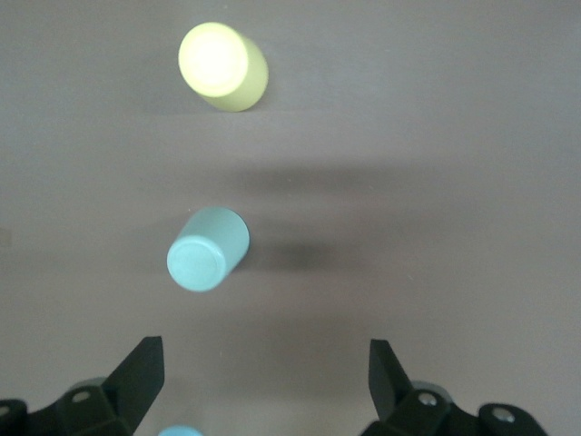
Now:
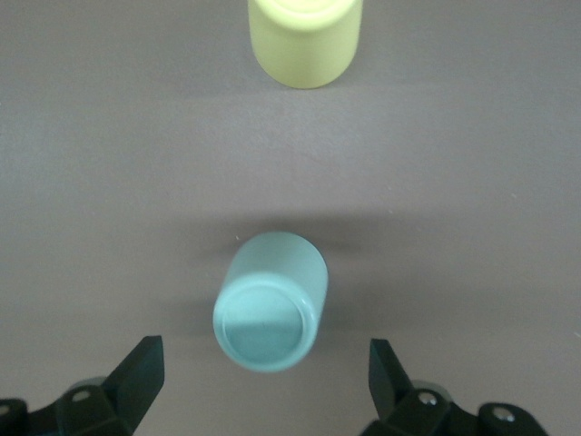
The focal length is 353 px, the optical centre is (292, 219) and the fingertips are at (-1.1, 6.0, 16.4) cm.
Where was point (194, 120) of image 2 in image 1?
[159, 130]
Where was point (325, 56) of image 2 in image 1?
[236, 101]
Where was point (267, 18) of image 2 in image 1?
[192, 88]
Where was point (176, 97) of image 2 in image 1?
[145, 114]
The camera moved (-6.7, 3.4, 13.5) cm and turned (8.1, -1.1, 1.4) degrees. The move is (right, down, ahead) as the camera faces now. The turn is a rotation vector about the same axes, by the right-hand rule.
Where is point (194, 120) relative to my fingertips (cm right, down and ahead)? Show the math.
Match in image 1: (159, 130)
Lens distortion: small
Corrected for the turn = (159, 130) rotated by (-8.1, 1.1, -1.4) degrees = (168, 185)
Disparity in y = 185 - 120 = 65 px
Pixels from centre = 185 - 219 = -34 px
Depth = (focal length * move down - pixels from centre * move ahead) / disparity = (353 * 3.4 - (-34) * 13.5) / 65 = (1200.2 - (-459)) / 65 = 1659.2 / 65 = 25.5 cm
Right of the camera = (x - centre x) * depth / focal length = (194 - 292) * 25.5 / 353 = -7.1 cm
Down from the camera = (y - centre y) * depth / focal length = (120 - 219) * 25.5 / 353 = -7.2 cm
Offset = (right, down, depth) - fingertips = (-7.1, -7.2, 25.5) - (-1.1, 6.0, 16.4) = (-6.0, -13.2, 9.1) cm
Between the fingers? no
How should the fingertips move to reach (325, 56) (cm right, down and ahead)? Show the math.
Match in image 1: (236, 101)
Lens distortion: small
Corrected for the turn = (236, 101) rotated by (-8.1, 1.1, -1.4) degrees = (243, 156)
Disparity in y = 156 - 56 = 100 px
Pixels from centre = 156 - 219 = -63 px
Depth = (focal length * move down - pixels from centre * move ahead) / disparity = (353 * 3.4 - (-63) * 13.5) / 100 = (1200.2 - (-850.5)) / 100 = 2050.7 / 100 = 20.5 cm
Right of the camera = (x - centre x) * depth / focal length = (325 - 292) * 20.5 / 353 = 1.9 cm
Down from the camera = (y - centre y) * depth / focal length = (56 - 219) * 20.5 / 353 = -9.5 cm
Offset = (right, down, depth) - fingertips = (1.9, -9.5, 20.5) - (-1.1, 6.0, 16.4) = (3.0, -15.5, 4.1) cm
Between the fingers? no
